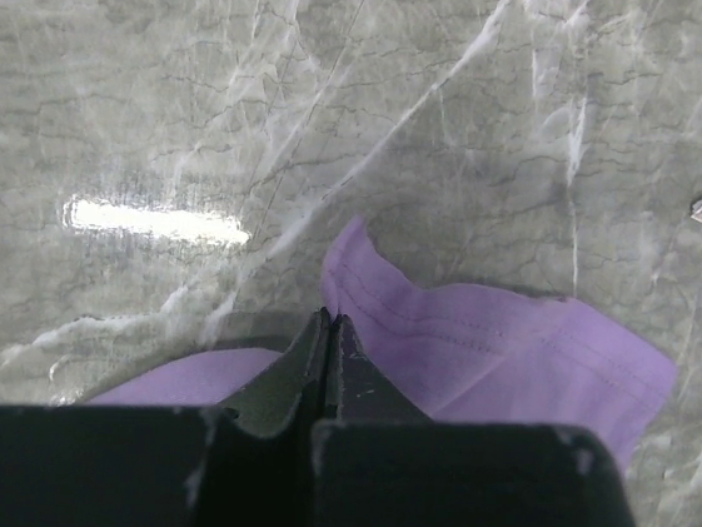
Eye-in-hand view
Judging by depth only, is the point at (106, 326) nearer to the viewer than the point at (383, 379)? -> no
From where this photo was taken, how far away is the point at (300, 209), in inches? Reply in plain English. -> The scene depth at the point at (300, 209) is 6.6 in.
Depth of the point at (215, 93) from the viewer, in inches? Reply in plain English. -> The point at (215, 93) lies at roughly 6.3 in from the camera.
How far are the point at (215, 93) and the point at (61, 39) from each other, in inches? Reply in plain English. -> distance from the point at (215, 93) to the point at (61, 39) is roughly 1.9 in
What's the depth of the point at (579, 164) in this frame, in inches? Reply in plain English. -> In camera coordinates, the point at (579, 164) has a depth of 7.1 in.
